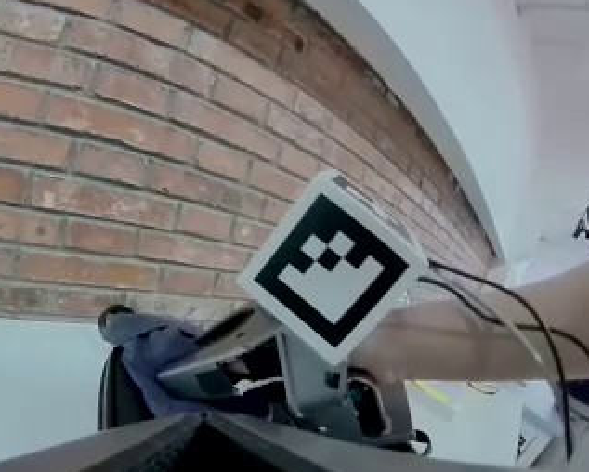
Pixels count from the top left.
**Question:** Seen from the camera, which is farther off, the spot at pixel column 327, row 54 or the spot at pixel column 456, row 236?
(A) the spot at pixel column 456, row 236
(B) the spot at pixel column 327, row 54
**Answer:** (A) the spot at pixel column 456, row 236

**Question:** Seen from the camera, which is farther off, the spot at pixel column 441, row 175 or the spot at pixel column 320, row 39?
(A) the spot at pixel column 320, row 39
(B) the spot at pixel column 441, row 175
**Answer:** (B) the spot at pixel column 441, row 175

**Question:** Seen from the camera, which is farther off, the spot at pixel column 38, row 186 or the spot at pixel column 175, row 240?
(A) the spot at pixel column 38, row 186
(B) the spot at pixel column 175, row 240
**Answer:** (B) the spot at pixel column 175, row 240

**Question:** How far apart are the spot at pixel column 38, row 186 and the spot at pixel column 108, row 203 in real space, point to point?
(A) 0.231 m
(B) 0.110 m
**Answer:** (B) 0.110 m

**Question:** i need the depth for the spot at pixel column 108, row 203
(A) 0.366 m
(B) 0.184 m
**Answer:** (A) 0.366 m

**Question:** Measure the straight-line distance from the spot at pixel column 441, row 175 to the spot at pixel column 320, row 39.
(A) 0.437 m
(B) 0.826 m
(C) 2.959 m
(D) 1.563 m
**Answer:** (B) 0.826 m

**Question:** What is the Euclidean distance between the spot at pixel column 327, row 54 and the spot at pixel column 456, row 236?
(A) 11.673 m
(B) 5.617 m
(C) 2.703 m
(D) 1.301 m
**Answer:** (D) 1.301 m

